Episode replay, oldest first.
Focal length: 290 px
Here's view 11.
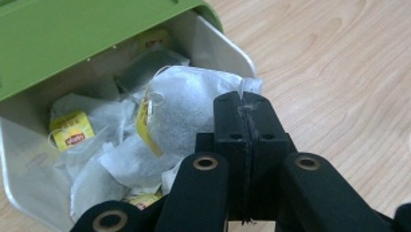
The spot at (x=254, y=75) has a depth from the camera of 0.161 m.
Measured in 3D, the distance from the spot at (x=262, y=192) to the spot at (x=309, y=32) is 0.299 m.
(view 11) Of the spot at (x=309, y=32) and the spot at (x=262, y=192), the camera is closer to the spot at (x=262, y=192).
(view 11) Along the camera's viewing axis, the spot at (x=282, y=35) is 0.341 m out.
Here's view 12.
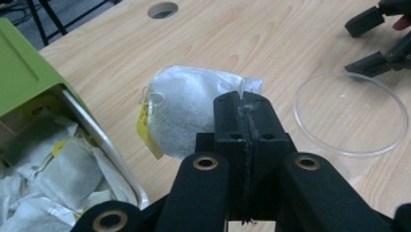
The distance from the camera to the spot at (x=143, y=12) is 0.471 m.
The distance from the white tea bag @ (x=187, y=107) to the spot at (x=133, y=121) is 0.216 m.
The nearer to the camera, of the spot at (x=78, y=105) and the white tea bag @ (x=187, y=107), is the white tea bag @ (x=187, y=107).
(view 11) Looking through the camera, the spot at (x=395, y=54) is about 0.299 m away.
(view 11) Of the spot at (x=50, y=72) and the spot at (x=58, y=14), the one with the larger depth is the spot at (x=58, y=14).
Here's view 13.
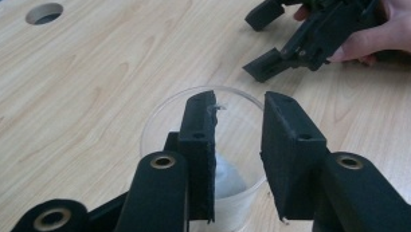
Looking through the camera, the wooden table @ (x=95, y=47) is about 0.344 m away.
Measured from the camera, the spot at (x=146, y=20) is 0.369 m away.
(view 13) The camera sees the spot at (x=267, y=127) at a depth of 0.103 m.
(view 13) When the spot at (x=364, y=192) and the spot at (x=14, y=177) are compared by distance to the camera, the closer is the spot at (x=364, y=192).
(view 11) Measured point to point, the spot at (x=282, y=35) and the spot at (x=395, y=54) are 0.121 m apart.
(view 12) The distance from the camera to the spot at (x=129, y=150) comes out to 0.305 m.
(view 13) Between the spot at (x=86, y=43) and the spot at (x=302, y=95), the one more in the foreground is the spot at (x=302, y=95).
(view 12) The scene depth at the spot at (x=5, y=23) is 0.241 m.
